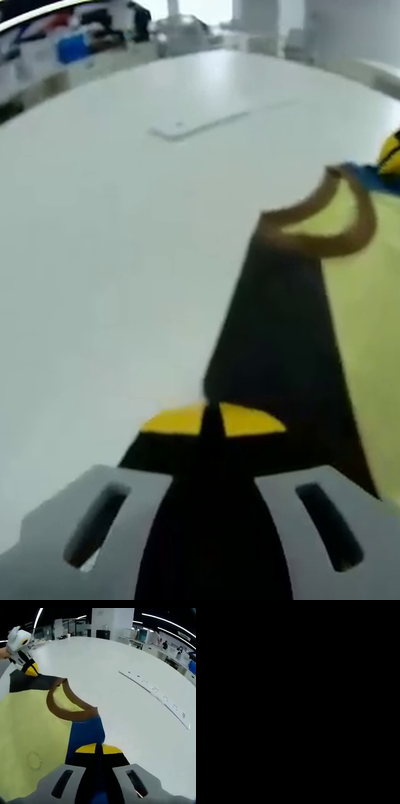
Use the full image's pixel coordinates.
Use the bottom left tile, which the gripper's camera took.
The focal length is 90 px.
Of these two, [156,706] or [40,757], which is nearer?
[40,757]

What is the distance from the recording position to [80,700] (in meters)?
0.174

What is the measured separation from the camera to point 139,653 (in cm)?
50.1

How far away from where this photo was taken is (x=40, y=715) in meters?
0.143

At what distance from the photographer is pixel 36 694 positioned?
0.591ft

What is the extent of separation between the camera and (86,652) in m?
0.396

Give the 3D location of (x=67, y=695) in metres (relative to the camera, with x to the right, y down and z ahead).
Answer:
(-0.067, -0.023, 0.181)

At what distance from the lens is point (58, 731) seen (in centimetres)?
12.7

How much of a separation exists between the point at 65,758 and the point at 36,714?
107 millimetres

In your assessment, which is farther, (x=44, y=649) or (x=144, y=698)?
(x=44, y=649)

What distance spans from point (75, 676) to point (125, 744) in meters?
0.220

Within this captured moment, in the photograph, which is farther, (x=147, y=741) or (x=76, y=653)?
(x=76, y=653)

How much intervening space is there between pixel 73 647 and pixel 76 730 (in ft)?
1.923

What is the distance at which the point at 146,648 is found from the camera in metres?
1.457

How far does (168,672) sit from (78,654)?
19.74 inches

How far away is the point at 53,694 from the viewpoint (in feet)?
0.595

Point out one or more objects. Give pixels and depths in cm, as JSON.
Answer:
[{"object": "black sleeve", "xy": [31, 683], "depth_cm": 21.3}, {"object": "table", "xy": [141, 714], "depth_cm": 16.2}, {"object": "blue sleeve", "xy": [86, 732], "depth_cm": 13.0}]

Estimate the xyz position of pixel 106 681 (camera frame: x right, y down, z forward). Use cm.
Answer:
(2.3, -6.7, 22.6)
